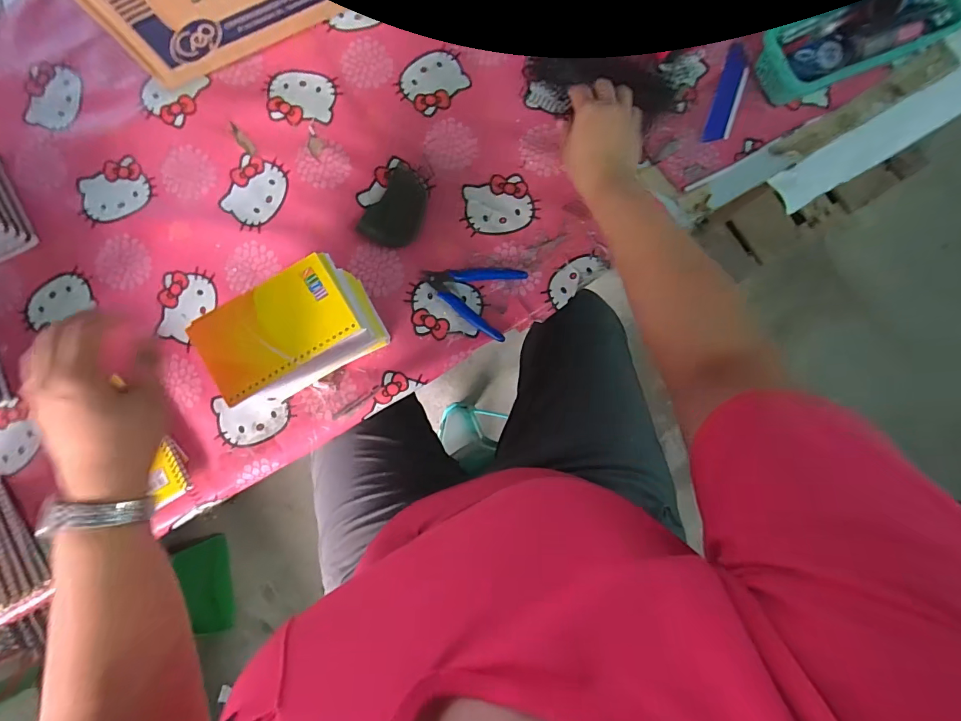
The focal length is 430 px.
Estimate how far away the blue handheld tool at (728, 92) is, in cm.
52.5
